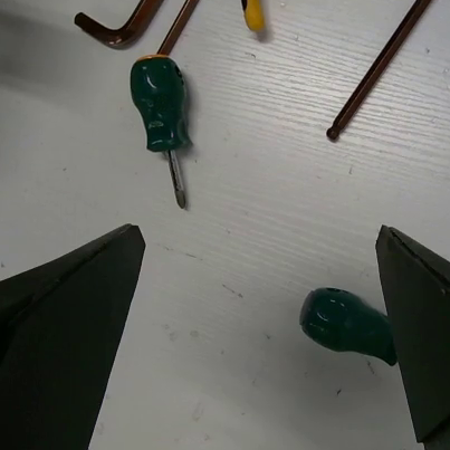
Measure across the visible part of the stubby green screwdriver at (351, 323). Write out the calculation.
Actual span ≈ 3.1 cm
Edges: (344, 351), (358, 297)
Apparent span = √((358 - 344)² + (351 - 297)²) = 56 px
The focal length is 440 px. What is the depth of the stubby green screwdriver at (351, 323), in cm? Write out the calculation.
Depth = focal length × actual span / apparent span = 440 × 3.1 / 56 = 24.4 cm
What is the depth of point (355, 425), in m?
0.27
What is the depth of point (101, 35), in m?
0.30
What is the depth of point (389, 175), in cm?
26.9
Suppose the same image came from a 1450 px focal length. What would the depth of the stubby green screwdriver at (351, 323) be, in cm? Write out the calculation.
Depth = focal length × actual span / apparent span = 1450 × 3.1 / 56 = 80.3 cm
